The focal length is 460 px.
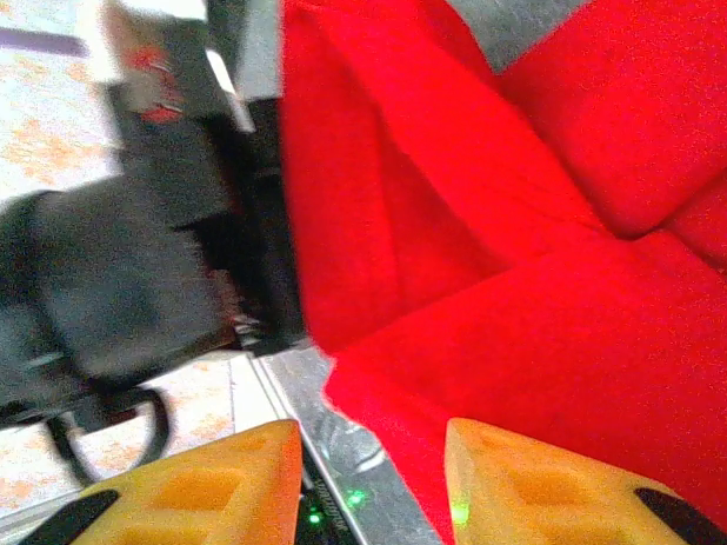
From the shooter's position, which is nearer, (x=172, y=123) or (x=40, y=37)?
(x=172, y=123)

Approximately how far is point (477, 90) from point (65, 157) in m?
0.44

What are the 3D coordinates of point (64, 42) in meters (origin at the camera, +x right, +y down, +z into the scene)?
(-0.251, -0.192, 0.384)

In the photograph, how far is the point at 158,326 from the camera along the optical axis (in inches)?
4.06

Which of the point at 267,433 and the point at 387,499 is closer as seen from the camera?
the point at 267,433

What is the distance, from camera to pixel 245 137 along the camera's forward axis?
0.360ft

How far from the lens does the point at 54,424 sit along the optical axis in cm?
12.6

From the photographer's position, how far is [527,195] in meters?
0.11

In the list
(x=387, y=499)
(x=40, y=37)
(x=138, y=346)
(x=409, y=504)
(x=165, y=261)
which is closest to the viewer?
(x=165, y=261)

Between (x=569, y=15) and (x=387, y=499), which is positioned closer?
(x=569, y=15)

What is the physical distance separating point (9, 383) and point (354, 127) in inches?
3.86

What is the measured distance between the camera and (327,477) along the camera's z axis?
36.7cm

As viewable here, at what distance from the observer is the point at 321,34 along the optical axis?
113 millimetres

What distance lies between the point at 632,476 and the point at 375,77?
9.6 cm

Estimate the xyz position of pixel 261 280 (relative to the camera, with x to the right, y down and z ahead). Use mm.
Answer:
(-24, 2, 109)

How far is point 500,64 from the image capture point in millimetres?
141

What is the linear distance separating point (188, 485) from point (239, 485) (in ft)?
0.03

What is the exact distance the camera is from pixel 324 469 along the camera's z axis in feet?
1.21

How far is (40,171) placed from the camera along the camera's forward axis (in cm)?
42.1

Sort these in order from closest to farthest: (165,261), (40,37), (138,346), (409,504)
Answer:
(165,261)
(138,346)
(409,504)
(40,37)

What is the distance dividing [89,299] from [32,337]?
0.01m

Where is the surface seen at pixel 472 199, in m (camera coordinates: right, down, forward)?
(0.026, -0.017, 0.109)
